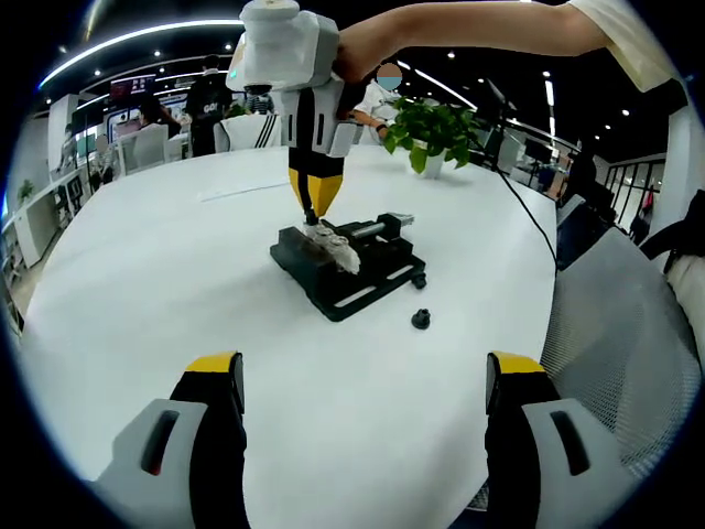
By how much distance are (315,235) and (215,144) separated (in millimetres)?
1001

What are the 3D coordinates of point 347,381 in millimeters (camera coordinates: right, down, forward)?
(-11, 93, 155)

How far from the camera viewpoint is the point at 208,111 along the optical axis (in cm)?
151.7

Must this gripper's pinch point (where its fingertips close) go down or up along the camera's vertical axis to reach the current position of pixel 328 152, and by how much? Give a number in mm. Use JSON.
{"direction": "up", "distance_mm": 142}

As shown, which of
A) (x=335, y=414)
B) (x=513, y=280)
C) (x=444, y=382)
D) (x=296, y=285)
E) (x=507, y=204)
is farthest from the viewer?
(x=507, y=204)

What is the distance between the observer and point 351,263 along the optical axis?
0.218 m

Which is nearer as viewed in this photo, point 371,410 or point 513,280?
point 371,410

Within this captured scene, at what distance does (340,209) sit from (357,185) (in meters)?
0.178

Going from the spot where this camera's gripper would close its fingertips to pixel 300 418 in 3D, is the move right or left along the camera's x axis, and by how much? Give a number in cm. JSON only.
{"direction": "left", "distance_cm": 4.5}

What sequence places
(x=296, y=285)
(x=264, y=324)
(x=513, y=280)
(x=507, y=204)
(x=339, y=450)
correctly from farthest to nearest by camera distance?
(x=507, y=204), (x=513, y=280), (x=296, y=285), (x=264, y=324), (x=339, y=450)

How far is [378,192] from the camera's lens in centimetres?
54.2

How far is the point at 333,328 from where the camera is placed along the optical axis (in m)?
0.197

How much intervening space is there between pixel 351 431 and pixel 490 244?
0.403 m

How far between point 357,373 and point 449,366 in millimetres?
81

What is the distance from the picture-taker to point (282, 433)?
11.2 centimetres

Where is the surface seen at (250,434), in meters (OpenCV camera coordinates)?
(-0.072, 0.116, 0.105)

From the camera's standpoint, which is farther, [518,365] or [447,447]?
[447,447]

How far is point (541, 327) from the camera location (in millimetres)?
222

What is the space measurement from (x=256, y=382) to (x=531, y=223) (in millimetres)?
806

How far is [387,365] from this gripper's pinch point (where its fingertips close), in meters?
0.066

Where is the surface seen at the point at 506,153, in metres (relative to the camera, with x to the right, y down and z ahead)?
(3.263, -2.331, 4.160)

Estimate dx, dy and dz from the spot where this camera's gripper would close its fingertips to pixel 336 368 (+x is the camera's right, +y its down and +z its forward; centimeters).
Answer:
(-2.3, 2.7, 4.8)

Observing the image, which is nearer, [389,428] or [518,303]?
[389,428]

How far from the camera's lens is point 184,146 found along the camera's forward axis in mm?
1909

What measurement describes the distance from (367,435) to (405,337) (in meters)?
0.097

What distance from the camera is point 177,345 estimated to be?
0.143 metres

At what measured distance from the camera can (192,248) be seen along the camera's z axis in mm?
257
